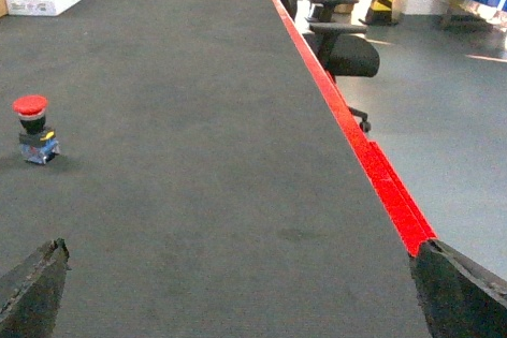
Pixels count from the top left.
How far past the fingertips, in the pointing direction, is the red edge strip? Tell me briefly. Approximately 0.271 m.
